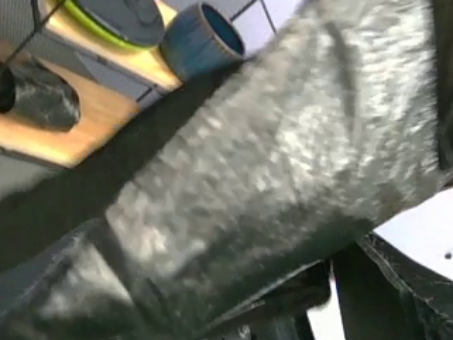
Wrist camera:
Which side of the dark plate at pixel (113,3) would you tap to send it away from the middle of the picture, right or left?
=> right
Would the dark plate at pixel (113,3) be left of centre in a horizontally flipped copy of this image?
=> no
